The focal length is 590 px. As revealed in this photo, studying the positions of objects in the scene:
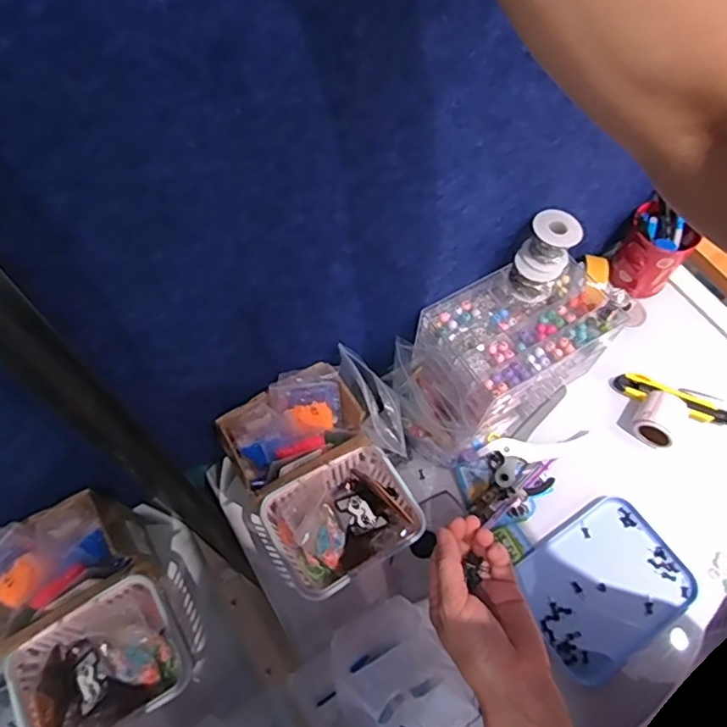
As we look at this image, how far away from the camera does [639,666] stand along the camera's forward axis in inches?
25.89

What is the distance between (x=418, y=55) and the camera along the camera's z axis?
1.305 feet

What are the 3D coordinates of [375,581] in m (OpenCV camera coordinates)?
(0.015, 0.263, 0.710)

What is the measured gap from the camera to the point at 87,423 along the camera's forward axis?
0.43 meters

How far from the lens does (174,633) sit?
2.096 ft

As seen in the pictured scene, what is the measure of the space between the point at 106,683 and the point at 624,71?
26.75 inches

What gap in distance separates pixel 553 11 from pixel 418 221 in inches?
11.47

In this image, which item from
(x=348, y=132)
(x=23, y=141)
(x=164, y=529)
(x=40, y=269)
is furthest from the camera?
(x=164, y=529)

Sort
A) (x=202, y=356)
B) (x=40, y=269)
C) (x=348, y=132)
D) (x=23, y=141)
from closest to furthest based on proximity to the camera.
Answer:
1. (x=23, y=141)
2. (x=40, y=269)
3. (x=348, y=132)
4. (x=202, y=356)

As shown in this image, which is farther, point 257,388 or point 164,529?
point 164,529

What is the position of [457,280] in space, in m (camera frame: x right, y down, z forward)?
(0.111, -0.099, 0.698)

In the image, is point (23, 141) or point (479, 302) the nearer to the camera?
point (23, 141)

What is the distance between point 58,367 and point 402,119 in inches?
11.67

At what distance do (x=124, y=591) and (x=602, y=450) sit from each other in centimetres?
60.4

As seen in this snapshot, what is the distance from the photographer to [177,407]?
59.1cm

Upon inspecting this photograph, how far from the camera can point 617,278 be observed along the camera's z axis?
893 millimetres

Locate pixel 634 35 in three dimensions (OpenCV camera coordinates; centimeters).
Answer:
(12.2, -14.8, 26.6)

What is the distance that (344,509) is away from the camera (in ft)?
2.23

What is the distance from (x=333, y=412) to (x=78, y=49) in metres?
0.45

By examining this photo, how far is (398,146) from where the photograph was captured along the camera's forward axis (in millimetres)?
458

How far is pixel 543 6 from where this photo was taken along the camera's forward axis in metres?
0.27

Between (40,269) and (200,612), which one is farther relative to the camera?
(200,612)

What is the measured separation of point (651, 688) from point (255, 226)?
0.64 m
